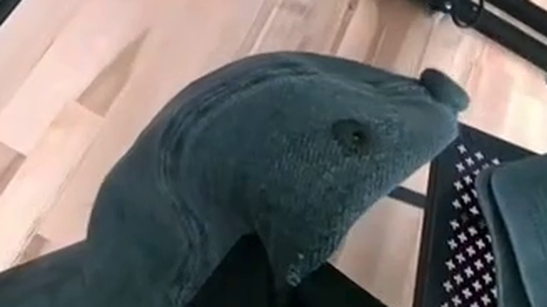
How far away does the spot at pixel (431, 282) sit from the point where this was shot? (Unit: m)
0.394 m

How far off is the spot at pixel (57, 306) from the spot at pixel (431, 282)? (Unit: m)
0.321 m

Range to the spot at pixel (371, 133)? (Unit: m)
0.113 m

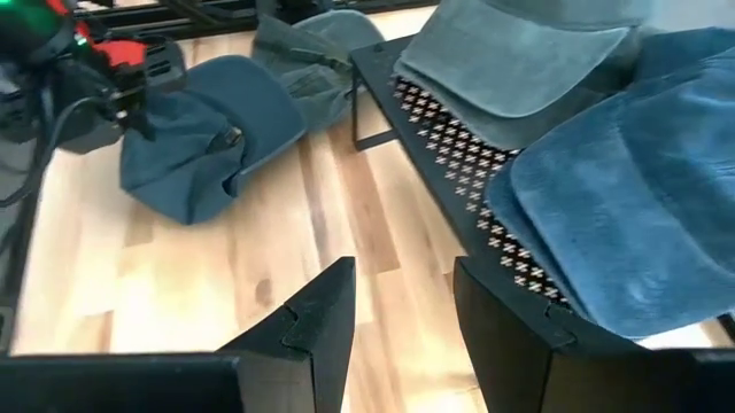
How far away does the spot at pixel (256, 202) sit from the point where this was shot? (Unit: m)
0.459 m

How far off is the spot at pixel (713, 123) from the spot at pixel (618, 291)? (Unit: m)
0.116 m

Range to the spot at pixel (30, 386)? (Unit: m)
0.035 m

